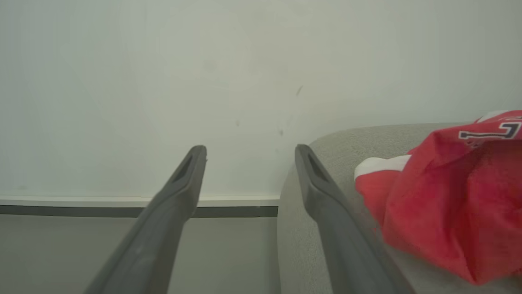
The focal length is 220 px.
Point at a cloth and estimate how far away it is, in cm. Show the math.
Pixel: (457, 196)
Endpoints: (452, 127), (461, 276)
Size in the image = √((461 − 452)² + (276 − 127)²) = 149 px
Physical size ≈ 8.1 cm
Depth = focal length × physical size ÷ size in the image = 220 × 8.1 ÷ 149 = 12.0 cm
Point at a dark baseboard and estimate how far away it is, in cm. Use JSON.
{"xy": [65, 211], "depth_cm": 57.8}
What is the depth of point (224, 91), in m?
0.42
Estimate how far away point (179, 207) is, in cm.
8.0
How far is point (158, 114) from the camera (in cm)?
44.6
